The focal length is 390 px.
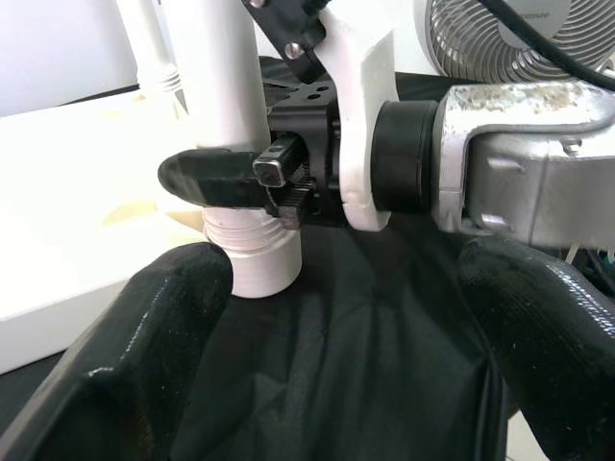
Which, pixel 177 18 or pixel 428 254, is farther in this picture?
pixel 428 254

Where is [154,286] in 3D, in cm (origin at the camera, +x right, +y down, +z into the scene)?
(-2.8, 1.0, 7.0)

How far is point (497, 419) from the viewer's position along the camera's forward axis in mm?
162

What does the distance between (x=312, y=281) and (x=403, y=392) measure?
8.1 centimetres

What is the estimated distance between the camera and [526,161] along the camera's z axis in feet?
0.413

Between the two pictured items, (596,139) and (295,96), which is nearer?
(596,139)

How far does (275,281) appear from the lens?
215 millimetres

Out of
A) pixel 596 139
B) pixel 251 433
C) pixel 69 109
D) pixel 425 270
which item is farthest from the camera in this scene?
pixel 69 109

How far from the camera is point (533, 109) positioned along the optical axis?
0.128 m

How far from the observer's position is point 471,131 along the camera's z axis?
0.131 metres

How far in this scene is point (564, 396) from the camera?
0.065 meters

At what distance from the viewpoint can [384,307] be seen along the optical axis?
0.209 metres

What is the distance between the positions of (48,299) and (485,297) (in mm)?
204

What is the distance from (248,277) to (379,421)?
0.094 metres

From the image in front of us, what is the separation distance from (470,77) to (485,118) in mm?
439

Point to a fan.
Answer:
(516, 42)

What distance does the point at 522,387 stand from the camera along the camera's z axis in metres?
0.076

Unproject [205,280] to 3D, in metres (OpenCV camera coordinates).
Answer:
(-0.023, 0.011, 0.084)
